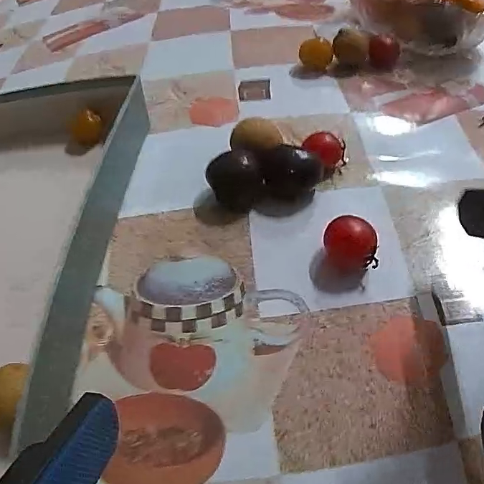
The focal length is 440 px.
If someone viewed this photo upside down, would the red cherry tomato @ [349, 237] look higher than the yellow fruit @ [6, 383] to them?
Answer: no
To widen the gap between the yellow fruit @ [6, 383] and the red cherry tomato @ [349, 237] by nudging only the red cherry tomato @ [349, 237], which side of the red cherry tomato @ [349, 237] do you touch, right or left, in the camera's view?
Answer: left
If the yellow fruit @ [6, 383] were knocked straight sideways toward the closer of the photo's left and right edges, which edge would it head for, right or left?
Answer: left
